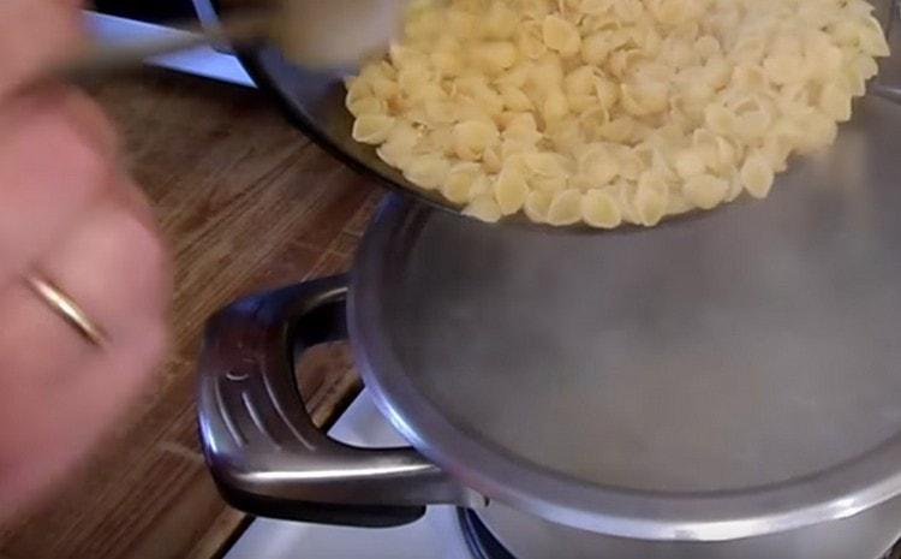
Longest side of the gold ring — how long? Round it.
About 2 centimetres
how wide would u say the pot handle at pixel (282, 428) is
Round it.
About 7 centimetres
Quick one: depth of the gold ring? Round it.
About 43 centimetres
